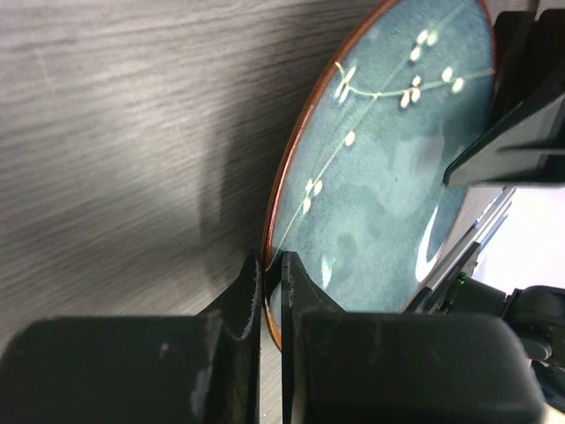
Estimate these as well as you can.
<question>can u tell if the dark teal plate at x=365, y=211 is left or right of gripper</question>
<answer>Right</answer>
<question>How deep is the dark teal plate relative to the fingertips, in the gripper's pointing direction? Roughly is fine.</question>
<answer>~2 in</answer>
